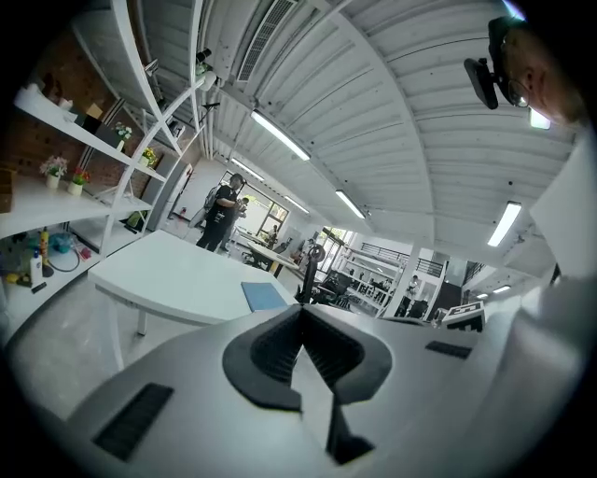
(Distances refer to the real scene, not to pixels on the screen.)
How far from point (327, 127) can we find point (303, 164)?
1.344 m

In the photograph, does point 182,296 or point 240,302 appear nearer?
point 182,296

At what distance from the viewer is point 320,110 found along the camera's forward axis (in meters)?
1.620

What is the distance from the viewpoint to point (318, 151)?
2.515 meters

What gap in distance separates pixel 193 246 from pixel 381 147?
256.3cm

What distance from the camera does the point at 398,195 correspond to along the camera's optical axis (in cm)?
249.6

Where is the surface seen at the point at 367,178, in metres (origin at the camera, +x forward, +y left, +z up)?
(2.583, -1.376, 1.205)

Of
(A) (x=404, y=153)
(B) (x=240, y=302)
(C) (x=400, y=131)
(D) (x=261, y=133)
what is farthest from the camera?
(D) (x=261, y=133)

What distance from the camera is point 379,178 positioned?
7.845 feet

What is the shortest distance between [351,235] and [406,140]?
4006 mm

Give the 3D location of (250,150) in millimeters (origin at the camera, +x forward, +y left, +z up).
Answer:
(3519, 1390, 2484)

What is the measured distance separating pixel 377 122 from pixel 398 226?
3038mm

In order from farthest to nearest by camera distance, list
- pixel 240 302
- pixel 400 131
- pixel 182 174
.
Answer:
pixel 182 174
pixel 400 131
pixel 240 302

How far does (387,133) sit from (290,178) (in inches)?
122.61

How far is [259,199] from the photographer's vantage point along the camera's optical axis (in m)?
4.588

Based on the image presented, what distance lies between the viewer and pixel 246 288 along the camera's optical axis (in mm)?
569

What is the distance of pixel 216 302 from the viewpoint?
0.376 metres

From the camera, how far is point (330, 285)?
2.294m

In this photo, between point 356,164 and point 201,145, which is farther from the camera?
point 201,145

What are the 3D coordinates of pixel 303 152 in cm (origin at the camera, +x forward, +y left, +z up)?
(216.9, -7.2, 144.4)

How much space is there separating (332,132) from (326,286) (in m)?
2.561

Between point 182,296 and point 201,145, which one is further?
point 201,145

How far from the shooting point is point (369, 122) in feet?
4.786
